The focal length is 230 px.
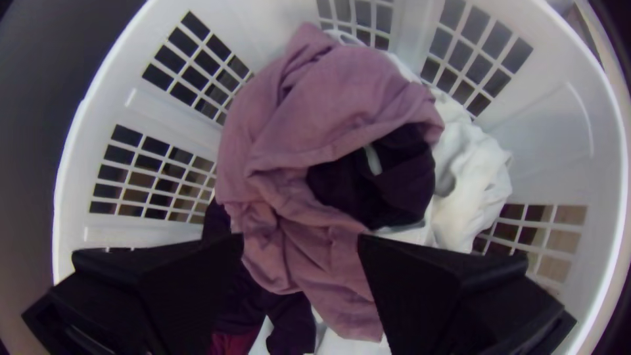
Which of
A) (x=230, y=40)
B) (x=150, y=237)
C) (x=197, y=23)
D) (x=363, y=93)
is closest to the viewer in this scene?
(x=363, y=93)

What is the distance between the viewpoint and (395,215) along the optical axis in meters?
0.158

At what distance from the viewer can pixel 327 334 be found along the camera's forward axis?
0.671 ft

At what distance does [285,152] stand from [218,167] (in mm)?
72

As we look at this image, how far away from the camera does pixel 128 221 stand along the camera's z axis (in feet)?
0.709

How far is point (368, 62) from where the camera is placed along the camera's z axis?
5.56 inches

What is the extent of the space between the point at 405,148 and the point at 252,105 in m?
0.116

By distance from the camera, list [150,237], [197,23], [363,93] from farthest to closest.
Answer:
1. [150,237]
2. [197,23]
3. [363,93]

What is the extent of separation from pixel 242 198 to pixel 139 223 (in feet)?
0.562

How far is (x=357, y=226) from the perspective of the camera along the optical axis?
0.152 meters

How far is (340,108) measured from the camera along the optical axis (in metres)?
0.140

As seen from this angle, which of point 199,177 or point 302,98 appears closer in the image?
point 302,98

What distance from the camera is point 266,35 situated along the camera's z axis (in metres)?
0.222

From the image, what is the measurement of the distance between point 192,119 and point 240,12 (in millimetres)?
130

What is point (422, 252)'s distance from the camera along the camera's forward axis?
0.066 m

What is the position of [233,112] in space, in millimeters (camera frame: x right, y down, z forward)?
(-57, -60, 182)

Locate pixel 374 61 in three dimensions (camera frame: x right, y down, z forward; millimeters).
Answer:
(55, -88, 142)

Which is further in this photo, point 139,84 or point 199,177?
point 199,177

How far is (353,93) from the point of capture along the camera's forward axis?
0.457 ft

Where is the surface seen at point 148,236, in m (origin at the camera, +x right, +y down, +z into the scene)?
(-0.202, 0.073, 0.250)

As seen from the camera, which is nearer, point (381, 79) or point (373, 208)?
point (381, 79)

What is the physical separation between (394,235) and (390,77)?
0.118 metres

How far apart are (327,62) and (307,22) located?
11.1 cm
